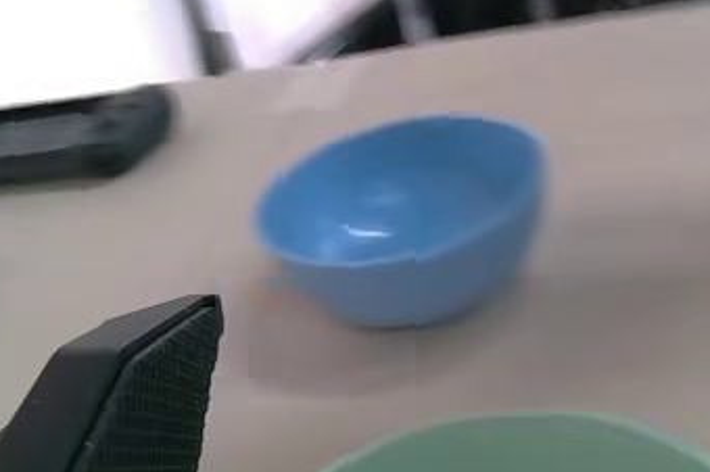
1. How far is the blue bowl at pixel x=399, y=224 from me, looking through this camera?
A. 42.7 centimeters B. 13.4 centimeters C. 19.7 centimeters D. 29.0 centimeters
A
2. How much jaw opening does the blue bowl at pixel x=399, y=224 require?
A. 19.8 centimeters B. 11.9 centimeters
B
